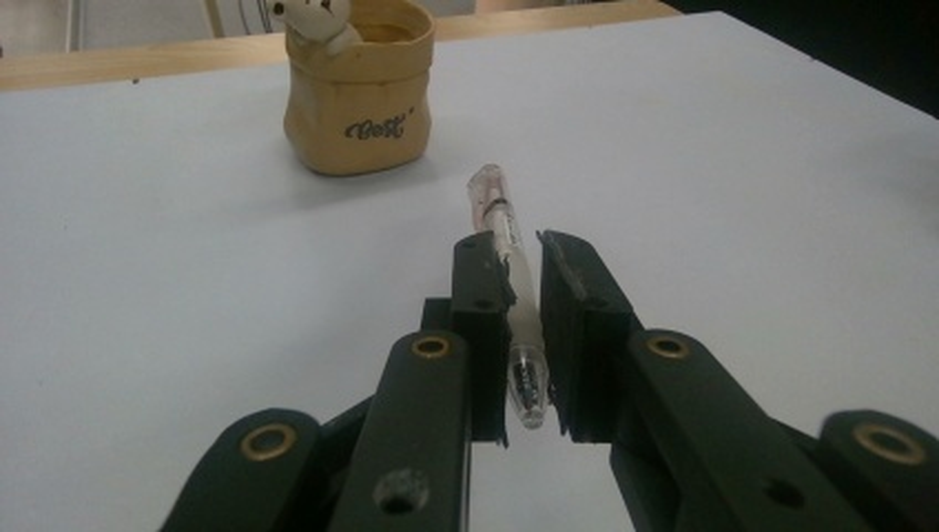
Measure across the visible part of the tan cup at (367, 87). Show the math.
True size ≈ 7.0 cm
Endpoints: (292, 85), (427, 89)
Size in the image = √((427 − 292)² + (89 − 85)²) = 135 px
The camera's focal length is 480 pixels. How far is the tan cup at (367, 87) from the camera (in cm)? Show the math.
Depth = focal length × true size / size in the image = 480 × 7.0 / 135 = 24.9 cm
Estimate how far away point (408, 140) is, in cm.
27.5
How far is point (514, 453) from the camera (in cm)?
17.9
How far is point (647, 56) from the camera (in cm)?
44.9
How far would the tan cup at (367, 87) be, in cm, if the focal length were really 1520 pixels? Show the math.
Depth = focal length × true size / size in the image = 1520 × 7.0 / 135 = 78.8 cm
